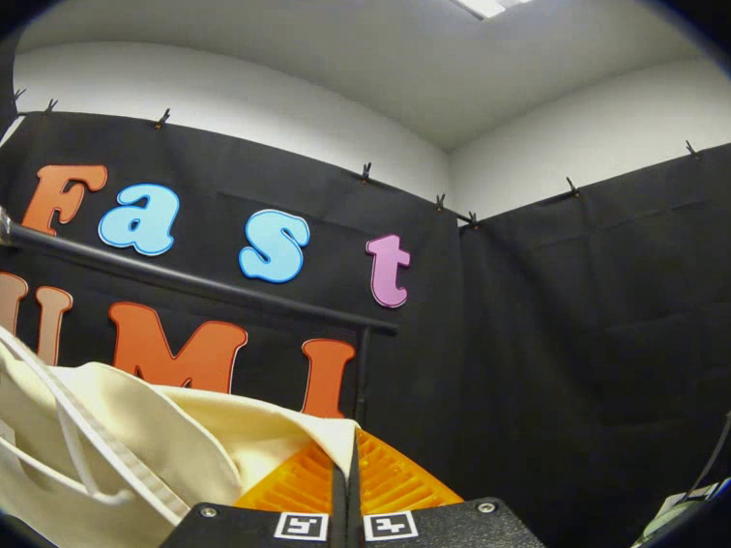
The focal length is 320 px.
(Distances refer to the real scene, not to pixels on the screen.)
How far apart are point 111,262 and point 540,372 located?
1185 mm

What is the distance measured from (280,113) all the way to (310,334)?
166.5 centimetres

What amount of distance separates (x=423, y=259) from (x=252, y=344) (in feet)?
2.594

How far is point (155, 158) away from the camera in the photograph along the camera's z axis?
0.784m

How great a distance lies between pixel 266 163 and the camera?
1008mm

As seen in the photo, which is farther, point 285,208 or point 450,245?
point 450,245

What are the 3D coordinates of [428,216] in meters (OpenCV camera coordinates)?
(0.299, -0.308, 1.408)

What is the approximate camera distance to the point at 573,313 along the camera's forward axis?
90.2 cm

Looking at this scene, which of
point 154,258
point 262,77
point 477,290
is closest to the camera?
point 154,258

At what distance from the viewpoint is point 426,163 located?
8.192ft

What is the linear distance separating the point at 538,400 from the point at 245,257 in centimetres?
112.2

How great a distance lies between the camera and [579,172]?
1.464 metres

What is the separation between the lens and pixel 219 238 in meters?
0.853

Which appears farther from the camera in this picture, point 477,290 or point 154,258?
point 477,290

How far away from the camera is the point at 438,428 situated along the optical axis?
1036 millimetres

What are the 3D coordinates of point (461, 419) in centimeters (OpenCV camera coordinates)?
(39.6, 65.1, 106.6)

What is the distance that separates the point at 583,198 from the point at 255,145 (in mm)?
1310

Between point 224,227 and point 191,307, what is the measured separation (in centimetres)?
29.7

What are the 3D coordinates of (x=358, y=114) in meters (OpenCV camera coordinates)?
(-0.032, -1.417, 2.128)

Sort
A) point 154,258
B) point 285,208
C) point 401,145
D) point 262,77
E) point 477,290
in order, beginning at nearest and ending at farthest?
point 154,258 → point 285,208 → point 477,290 → point 262,77 → point 401,145

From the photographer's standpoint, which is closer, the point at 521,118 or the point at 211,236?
the point at 211,236

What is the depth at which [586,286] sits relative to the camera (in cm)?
89.3

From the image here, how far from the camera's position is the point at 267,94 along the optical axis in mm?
1675
